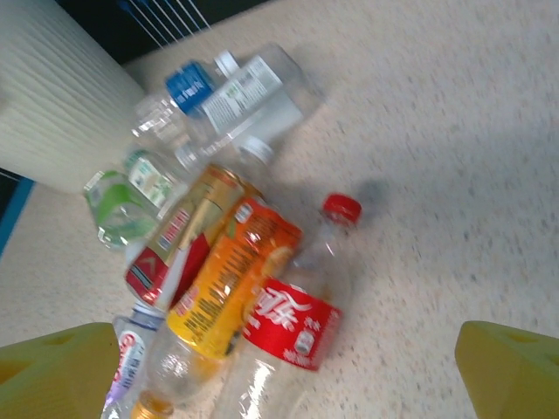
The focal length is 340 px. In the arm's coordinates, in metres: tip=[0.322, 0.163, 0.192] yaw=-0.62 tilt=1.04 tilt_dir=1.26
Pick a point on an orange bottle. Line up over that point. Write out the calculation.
Orange bottle: at (229, 284)
Where the gripper would land: (405, 376)
Gap right in the picture ≈ -0.110 m
Gap up in the picture ≈ 0.065 m
Picture right, in the arm's axes = (cos(yaw), sin(yaw)) = (cos(-0.62), sin(-0.62)) = (0.814, -0.581)
Picture up, in the arm's axes = (-sin(yaw), cos(yaw)) = (0.581, 0.814)
Move = gap right × picture right + gap up × picture up = -0.110 × (0.814, -0.581) + 0.065 × (0.581, 0.814) = (-0.052, 0.117) m
New position = tip + move = (0.322, 0.163) + (-0.052, 0.117) = (0.270, 0.280) m
Length of the move = √((-0.052)² + 0.117²) = 0.128 m
Lined up already (within 0.02 m)? 0.128 ≥ 0.02, so no
